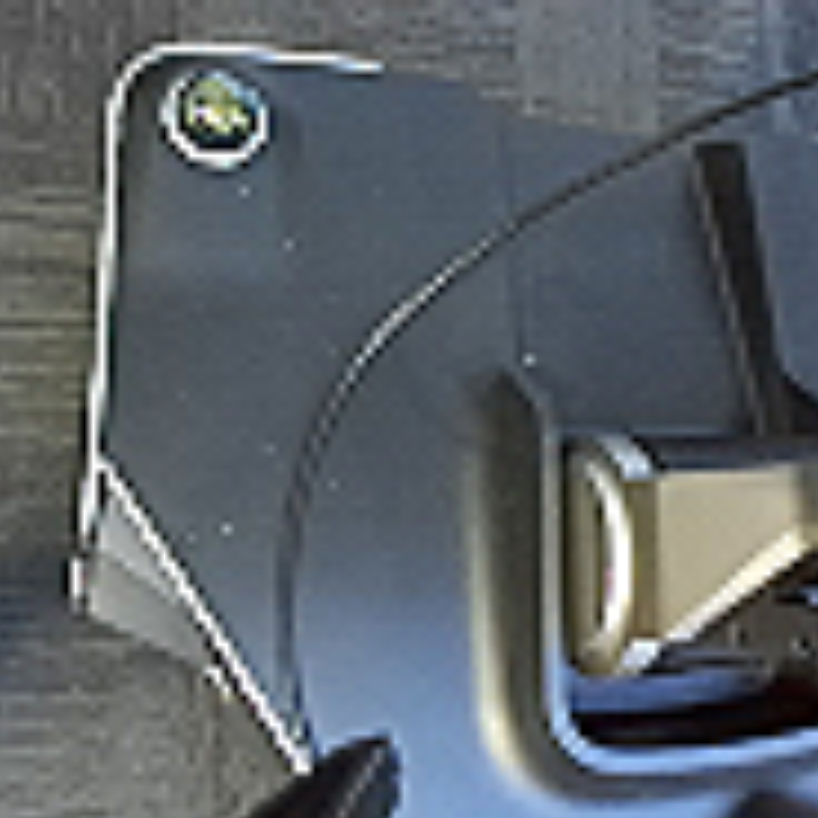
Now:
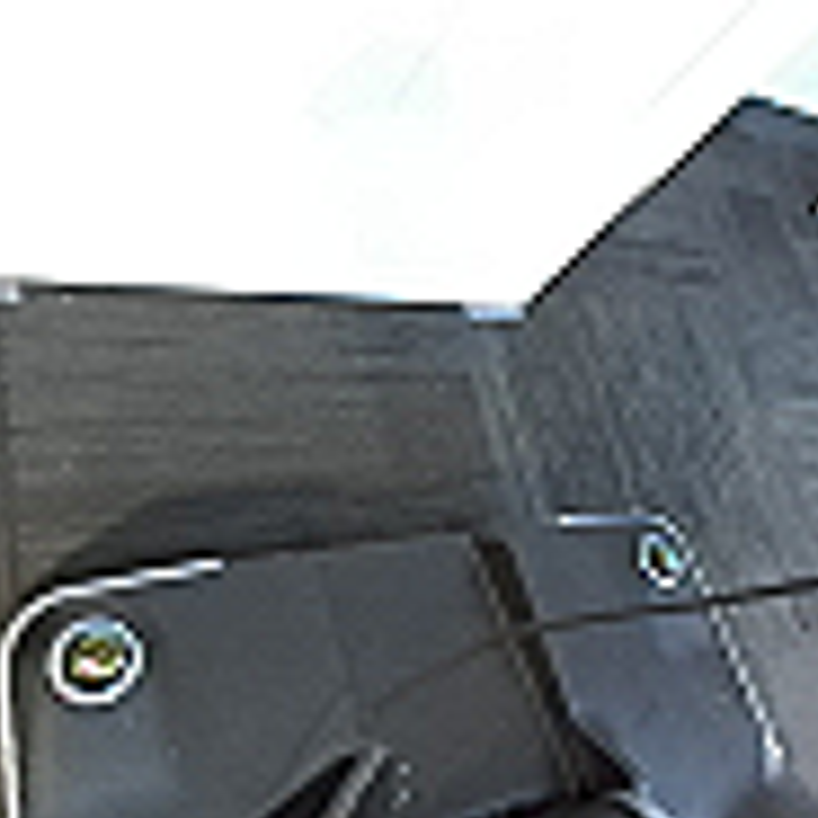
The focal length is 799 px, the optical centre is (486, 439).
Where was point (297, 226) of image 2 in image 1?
out of view
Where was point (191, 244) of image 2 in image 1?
out of view
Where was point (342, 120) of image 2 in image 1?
out of view
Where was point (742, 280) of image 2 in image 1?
out of view
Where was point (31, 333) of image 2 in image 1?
out of view
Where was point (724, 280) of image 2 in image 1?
out of view
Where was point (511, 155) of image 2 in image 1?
out of view
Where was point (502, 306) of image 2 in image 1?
out of view
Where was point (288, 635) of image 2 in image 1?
[445, 164]
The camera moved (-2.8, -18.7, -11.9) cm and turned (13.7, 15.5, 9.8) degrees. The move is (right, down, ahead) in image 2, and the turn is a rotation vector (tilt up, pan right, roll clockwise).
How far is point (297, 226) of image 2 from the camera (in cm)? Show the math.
Same point in image 1: out of view, so can't triangulate
Estimated depth ≈ 96.6 cm
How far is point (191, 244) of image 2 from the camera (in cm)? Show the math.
Same point in image 1: out of view, so can't triangulate
Estimated depth ≈ 93.1 cm
